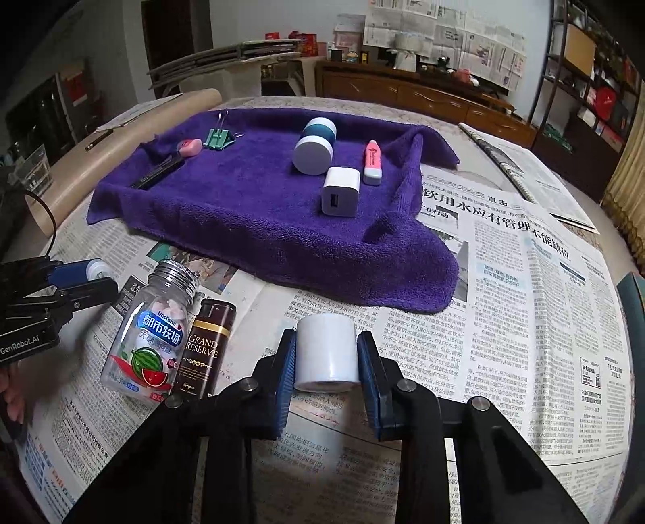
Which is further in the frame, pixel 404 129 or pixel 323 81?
pixel 323 81

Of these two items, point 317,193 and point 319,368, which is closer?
point 319,368

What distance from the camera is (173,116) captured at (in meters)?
0.36

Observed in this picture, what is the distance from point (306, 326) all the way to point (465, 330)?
9.7 cm

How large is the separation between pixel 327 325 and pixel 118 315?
15.5 cm

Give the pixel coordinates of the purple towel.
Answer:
(262, 214)

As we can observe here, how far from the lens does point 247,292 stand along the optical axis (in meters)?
0.15

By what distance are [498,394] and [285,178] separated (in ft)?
0.77

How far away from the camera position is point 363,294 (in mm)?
137

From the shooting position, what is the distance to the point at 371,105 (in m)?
0.41

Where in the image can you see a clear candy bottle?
(150, 323)

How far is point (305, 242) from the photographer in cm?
12.5

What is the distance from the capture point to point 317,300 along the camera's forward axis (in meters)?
0.14

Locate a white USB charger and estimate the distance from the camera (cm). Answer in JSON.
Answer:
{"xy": [340, 192], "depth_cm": 16.6}

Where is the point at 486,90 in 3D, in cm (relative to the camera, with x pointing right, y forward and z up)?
(120.1, 118.3, 139.3)

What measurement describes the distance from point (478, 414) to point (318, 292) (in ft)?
0.36

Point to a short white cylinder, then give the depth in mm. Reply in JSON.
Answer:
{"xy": [327, 351], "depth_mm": 100}

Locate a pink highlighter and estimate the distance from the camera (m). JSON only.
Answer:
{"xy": [373, 163], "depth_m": 0.213}

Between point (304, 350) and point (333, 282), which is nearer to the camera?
point (304, 350)

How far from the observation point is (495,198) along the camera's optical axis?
21.8 cm

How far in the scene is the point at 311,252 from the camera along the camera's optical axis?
0.13m

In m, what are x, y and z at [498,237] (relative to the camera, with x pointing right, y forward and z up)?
(0.154, 0.183, 0.034)

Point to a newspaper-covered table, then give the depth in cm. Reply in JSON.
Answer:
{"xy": [524, 282], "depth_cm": 15.2}
